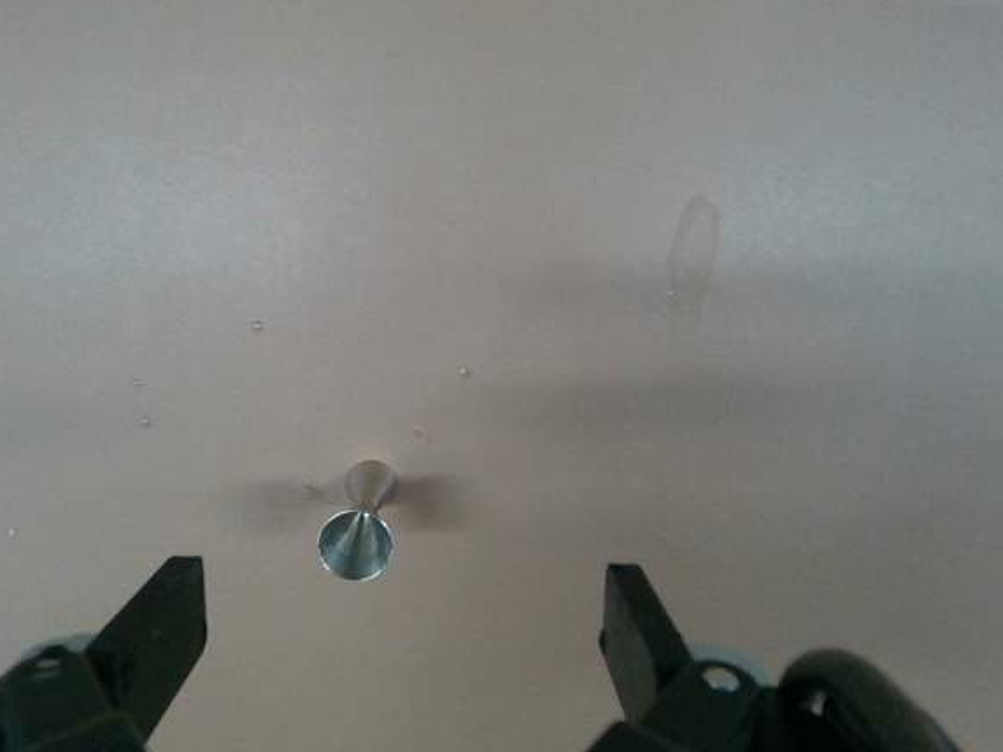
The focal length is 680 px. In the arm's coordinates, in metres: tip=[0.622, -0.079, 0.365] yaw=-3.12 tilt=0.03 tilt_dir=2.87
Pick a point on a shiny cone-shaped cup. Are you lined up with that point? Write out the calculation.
Shiny cone-shaped cup: at (355, 542)
Where the gripper would land: (421, 372)
Error right in the picture ≈ -0.044 m
Error up in the picture ≈ -0.095 m
Picture right, in the arm's axes = (cos(yaw), sin(yaw)) = (cos(-3.12), sin(-3.12)) = (-1.000, -0.022)
Picture up, in the arm's axes = (-sin(yaw), cos(yaw)) = (0.022, -1.000)
Move = error right × picture right + error up × picture up = -0.044 × (-1.000, -0.022) + (-0.095) × (0.022, -1.000) = (0.042, 0.096) m
Goal = tip + move = (0.622, -0.079) + (0.042, 0.096) = (0.664, 0.017) m
Length of the move = √(0.042² + 0.096²) = 0.105 m
Lined up (within 0.02 m)? 0.105 ≥ 0.02, so no
